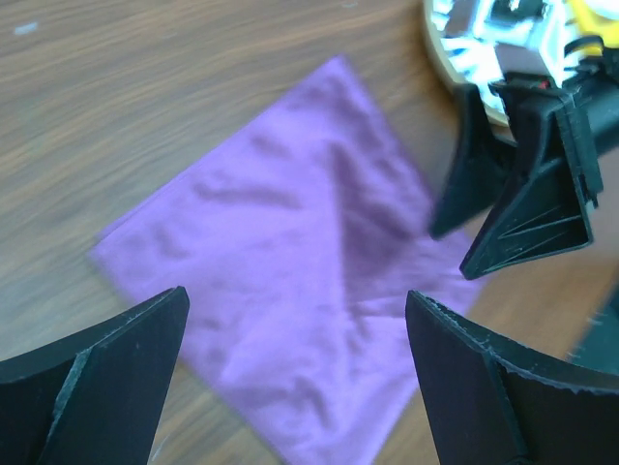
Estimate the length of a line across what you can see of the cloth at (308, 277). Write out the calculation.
Actual size ≈ 25.6 cm
Edge pixels: (213, 150), (404, 405)
Apparent size = √((404 - 213)² + (405 - 150)²) = 319 px
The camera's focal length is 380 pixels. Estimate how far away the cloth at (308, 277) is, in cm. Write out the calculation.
Distance from the camera = focal length · actual size / apparent size = 380 · 25.6 / 319 = 30.5 cm
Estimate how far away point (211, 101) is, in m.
0.288
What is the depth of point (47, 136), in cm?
23.9
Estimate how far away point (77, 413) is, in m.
0.079
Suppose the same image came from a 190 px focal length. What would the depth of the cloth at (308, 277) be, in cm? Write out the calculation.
Distance from the camera = focal length · actual size / apparent size = 190 · 25.6 / 319 = 15.2 cm
